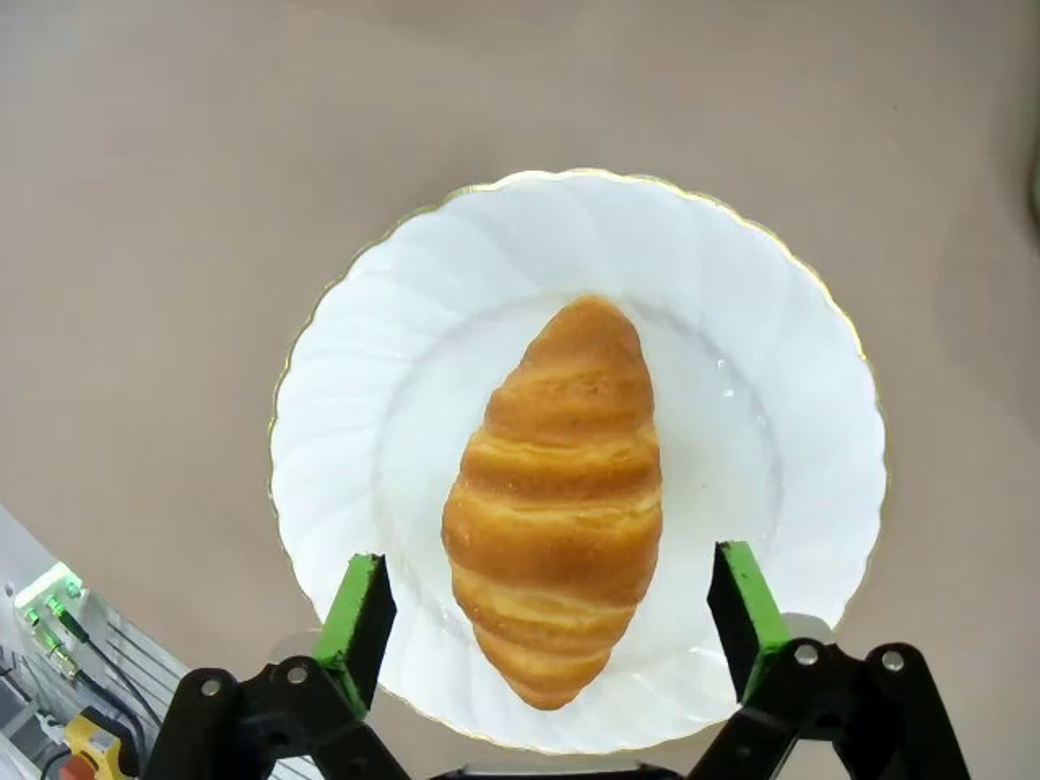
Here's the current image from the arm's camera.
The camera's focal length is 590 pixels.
The bread measures 0.065 m across.
In the real scene, the white plate located at (780, 374) and the bread located at (556, 496) are separated by 0.082 m, point to point.
